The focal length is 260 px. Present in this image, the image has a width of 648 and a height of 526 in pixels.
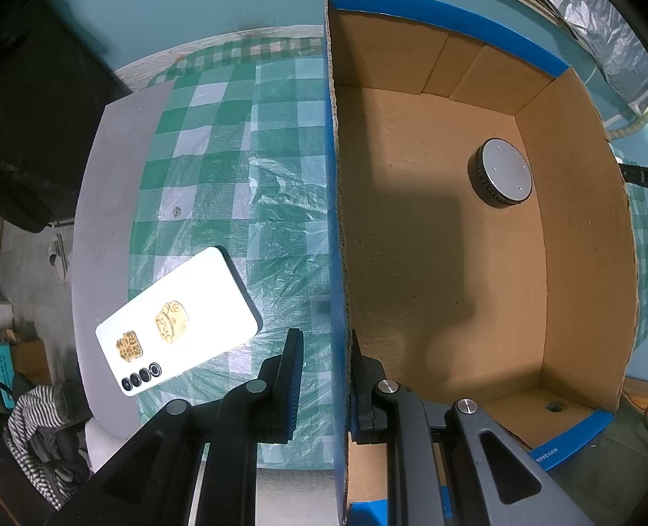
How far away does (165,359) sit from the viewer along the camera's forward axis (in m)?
0.175

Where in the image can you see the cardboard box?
(578, 258)

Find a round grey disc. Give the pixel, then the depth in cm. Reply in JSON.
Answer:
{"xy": [501, 179], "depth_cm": 16.8}

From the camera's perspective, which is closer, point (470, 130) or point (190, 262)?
point (190, 262)

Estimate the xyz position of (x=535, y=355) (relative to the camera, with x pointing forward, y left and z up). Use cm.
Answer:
(18.6, -21.2, -9.0)

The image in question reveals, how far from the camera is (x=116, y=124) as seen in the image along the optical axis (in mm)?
197

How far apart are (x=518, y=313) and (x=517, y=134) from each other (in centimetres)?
19.1

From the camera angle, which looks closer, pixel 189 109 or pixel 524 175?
pixel 524 175

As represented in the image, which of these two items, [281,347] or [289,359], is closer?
[289,359]

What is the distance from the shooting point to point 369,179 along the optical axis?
195 mm

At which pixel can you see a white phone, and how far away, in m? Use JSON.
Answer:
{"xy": [180, 322], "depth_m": 0.178}

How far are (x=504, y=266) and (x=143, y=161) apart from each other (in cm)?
34.6

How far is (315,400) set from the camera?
0.182m

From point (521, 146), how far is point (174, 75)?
390mm

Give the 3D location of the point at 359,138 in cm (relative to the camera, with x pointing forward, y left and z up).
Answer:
(19.8, -3.0, 10.3)

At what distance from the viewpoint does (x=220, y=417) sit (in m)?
0.060

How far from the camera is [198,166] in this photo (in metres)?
0.194

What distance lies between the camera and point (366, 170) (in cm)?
19.6

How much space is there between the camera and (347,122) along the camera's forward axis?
19.9 cm

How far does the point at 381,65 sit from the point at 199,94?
0.176 m
